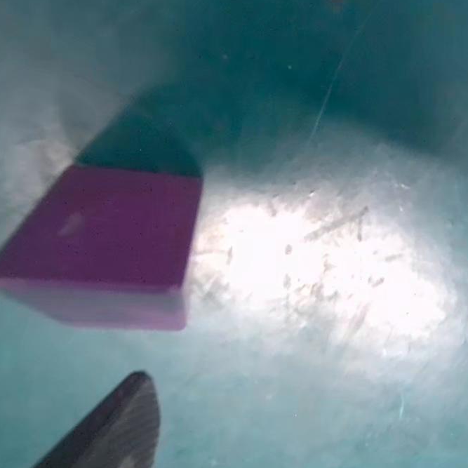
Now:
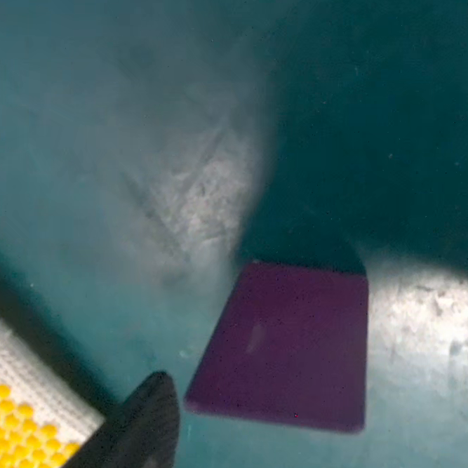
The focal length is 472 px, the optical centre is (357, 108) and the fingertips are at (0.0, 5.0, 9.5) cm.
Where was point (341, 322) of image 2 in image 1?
[168, 214]
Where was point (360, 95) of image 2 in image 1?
out of view
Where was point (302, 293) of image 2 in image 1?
[128, 191]
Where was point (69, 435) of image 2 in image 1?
out of view
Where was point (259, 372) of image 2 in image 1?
[71, 249]
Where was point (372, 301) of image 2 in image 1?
[205, 202]
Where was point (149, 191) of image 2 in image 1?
out of view
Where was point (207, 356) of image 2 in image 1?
[15, 243]
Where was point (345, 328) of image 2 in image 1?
[172, 218]
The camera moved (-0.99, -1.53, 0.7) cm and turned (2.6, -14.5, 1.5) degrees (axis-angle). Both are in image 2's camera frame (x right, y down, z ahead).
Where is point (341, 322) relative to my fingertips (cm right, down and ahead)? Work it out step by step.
In image 1: (168, 214)
Lens distortion: small
Corrected for the turn = (168, 214) rotated by (-2.6, 14.5, -1.5) degrees = (298, 232)
Disparity in y = 232 - 322 = -90 px
Pixels from centre = 232 - 108 = 124 px
Depth = (focal length * move down - pixels from centre * move ahead) / disparity = (472 * (-1.53) - 124 * 0.7) / (-90) = (-722.16 - 86.8) / (-90) = -808.96 / (-90) = 9.0 cm
Right of the camera ~ -0.3 cm
Down from the camera ~ 3.8 cm
Offset = (right, down, depth) - fingertips = (-0.3, 3.8, 9.0) - (0.0, 5.0, 9.5) = (-0.3, -1.2, -0.5) cm
Would the fingertips close on that exact spot? maybe
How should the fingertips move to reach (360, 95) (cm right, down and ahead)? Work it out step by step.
In image 1: out of view, so can't triangulate
Estimated depth ~ 10.1 cm
Right of the camera = (x - centre x) * depth / focal length = (360 - 357) * 10.1 / 472 = 0.1 cm
Down from the camera = (y - centre y) * depth / focal length = (95 - 108) * 10.1 / 472 = -0.3 cm
Offset = (right, down, depth) - fingertips = (0.1, -0.3, 10.1) - (0.0, 5.0, 9.5) = (0.1, -5.3, 0.6) cm
Would the fingertips close on that exact spot? no
